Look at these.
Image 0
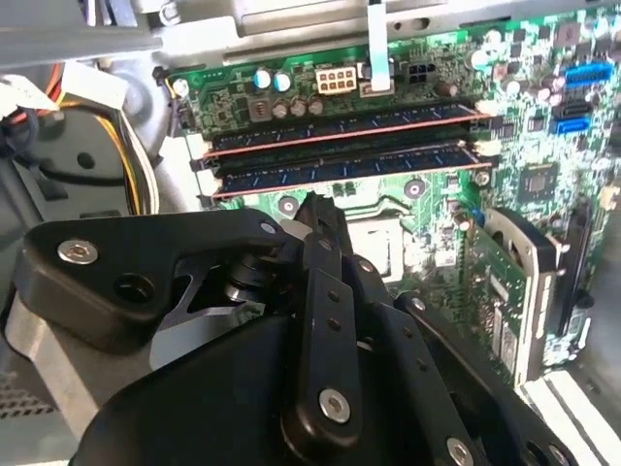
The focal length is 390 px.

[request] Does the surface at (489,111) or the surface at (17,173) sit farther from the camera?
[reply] The surface at (17,173)
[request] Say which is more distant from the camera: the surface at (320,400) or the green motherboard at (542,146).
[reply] The green motherboard at (542,146)
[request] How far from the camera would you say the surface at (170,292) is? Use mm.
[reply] 72 millimeters
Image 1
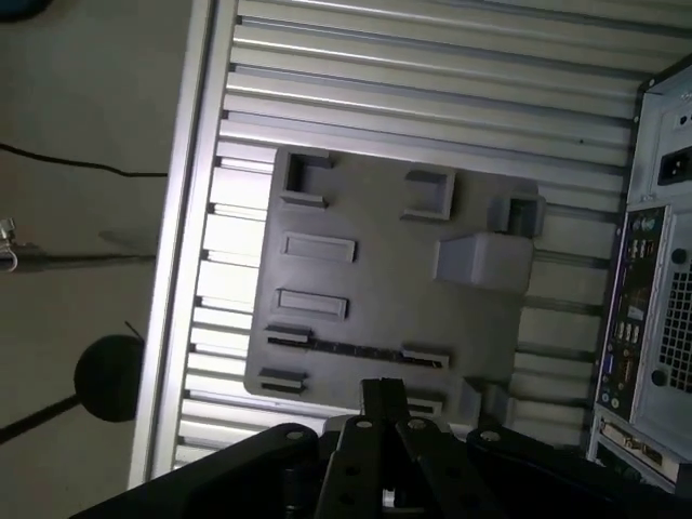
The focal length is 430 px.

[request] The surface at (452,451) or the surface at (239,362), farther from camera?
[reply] The surface at (239,362)
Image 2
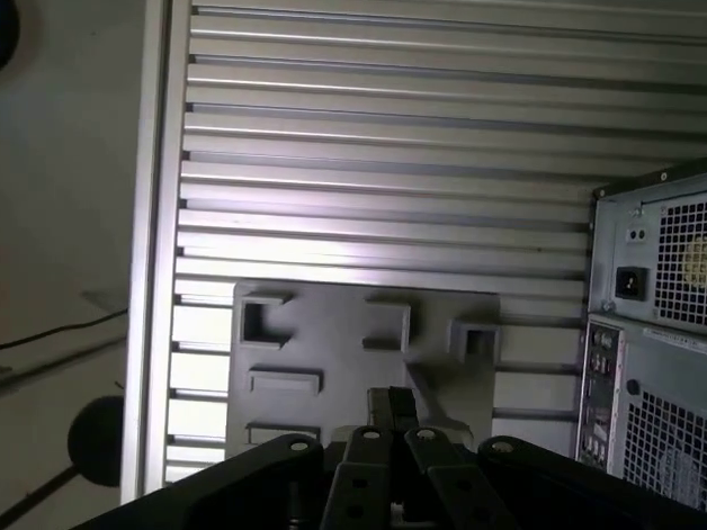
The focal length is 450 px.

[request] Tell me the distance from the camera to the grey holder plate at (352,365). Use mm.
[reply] 360 millimeters
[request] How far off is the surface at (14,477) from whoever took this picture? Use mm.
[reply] 1197 millimeters
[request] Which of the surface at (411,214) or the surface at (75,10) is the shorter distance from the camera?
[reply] The surface at (411,214)
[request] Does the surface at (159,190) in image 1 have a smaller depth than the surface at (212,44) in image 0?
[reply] No
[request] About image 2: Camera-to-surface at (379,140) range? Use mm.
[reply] 364 millimeters
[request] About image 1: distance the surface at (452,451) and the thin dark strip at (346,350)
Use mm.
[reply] 248 millimeters
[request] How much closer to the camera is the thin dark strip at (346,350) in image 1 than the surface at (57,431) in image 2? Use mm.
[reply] 846 millimeters
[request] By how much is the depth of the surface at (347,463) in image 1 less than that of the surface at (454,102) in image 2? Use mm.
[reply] 269 millimeters
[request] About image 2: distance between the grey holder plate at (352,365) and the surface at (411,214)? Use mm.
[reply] 132 millimeters
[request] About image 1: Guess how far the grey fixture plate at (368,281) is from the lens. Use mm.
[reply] 348 millimeters
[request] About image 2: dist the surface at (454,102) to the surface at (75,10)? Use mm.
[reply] 1261 millimeters
